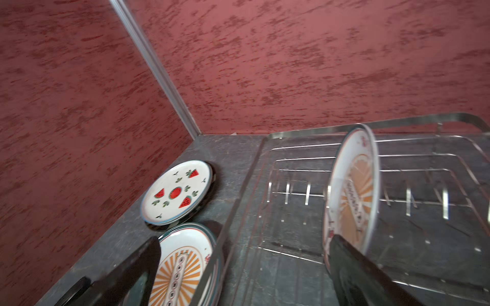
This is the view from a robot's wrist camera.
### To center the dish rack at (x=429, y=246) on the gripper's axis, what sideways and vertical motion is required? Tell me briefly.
You'd move 25.6 centimetres right and 12.8 centimetres down.

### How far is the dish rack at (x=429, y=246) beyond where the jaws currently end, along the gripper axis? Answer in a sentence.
The axial distance from the jaws to the dish rack at (x=429, y=246) is 8.7 centimetres.

